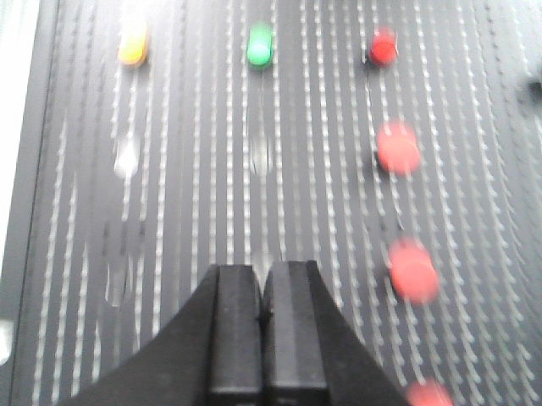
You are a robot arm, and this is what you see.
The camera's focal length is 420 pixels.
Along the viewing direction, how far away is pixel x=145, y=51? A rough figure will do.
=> 439 millimetres
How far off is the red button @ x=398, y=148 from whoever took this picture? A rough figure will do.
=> 374 millimetres
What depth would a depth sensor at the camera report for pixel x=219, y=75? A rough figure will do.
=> 430 millimetres
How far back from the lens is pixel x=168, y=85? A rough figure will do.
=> 429 millimetres
